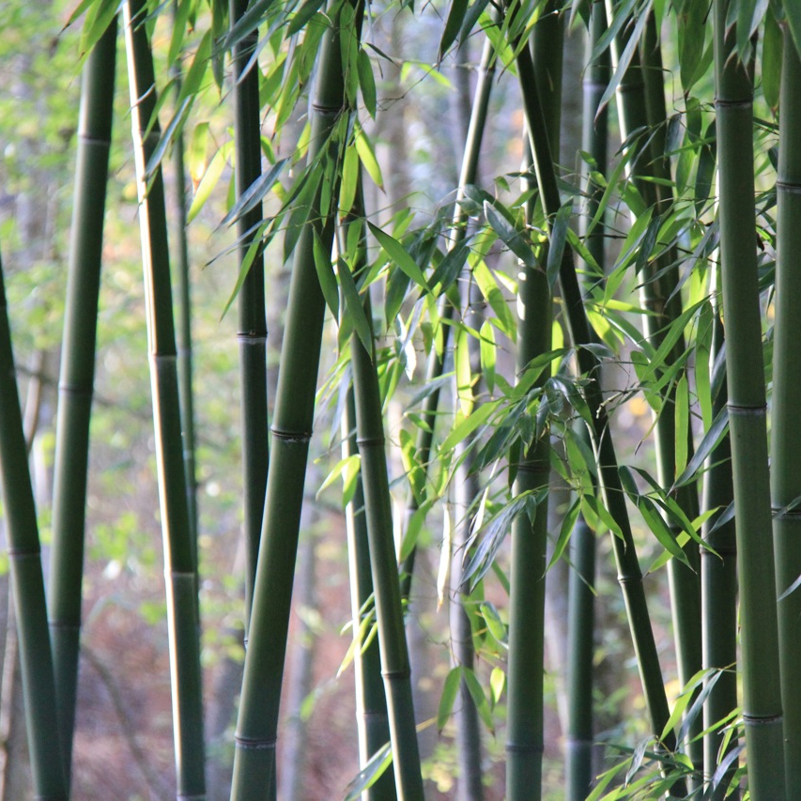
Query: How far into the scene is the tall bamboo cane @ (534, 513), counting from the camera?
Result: 186.3 centimeters
